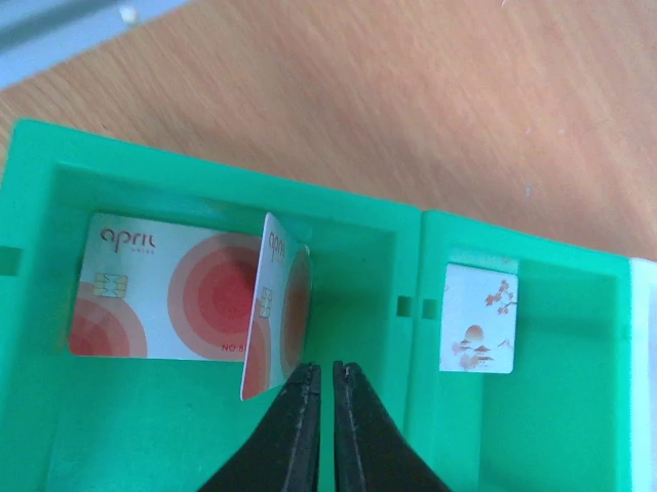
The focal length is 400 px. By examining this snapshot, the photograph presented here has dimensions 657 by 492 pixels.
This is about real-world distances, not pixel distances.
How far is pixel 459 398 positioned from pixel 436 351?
0.118 meters

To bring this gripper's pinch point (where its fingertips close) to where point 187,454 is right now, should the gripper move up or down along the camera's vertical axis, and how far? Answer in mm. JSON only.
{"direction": "down", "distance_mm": 59}

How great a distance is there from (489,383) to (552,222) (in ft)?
0.410

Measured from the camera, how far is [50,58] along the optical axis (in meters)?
0.177

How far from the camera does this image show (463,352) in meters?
0.207

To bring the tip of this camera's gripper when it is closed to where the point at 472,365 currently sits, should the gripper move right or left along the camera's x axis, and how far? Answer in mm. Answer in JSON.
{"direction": "right", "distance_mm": 77}

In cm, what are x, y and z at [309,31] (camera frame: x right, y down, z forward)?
(-0.9, -11.6, 21.8)

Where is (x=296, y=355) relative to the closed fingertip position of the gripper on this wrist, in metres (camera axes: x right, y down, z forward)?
(-0.013, 0.014, 0.076)

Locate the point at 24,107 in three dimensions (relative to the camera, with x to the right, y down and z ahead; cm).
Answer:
(-12.3, -5.6, 16.2)

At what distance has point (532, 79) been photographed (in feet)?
0.941

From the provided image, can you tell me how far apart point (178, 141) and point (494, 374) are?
0.215 meters

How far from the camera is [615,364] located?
7.07 inches

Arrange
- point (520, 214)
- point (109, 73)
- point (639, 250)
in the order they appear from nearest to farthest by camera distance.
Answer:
point (109, 73)
point (520, 214)
point (639, 250)

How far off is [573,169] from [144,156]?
30.2cm

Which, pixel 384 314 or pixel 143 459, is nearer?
pixel 384 314

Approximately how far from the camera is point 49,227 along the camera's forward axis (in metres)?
0.104

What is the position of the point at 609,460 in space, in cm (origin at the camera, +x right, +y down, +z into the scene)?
(12.6, 9.7, 17.7)

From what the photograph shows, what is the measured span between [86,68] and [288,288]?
0.132 m

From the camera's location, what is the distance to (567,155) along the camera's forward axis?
0.295 m

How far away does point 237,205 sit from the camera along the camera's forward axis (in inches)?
4.74

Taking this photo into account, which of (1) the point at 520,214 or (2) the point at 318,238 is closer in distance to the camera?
(2) the point at 318,238

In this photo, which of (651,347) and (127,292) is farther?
(651,347)

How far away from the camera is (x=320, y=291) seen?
181mm

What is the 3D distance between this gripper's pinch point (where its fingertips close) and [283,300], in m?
0.052

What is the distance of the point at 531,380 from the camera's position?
0.706 ft

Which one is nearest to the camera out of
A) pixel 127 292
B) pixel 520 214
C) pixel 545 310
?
pixel 127 292

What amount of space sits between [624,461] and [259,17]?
0.271m
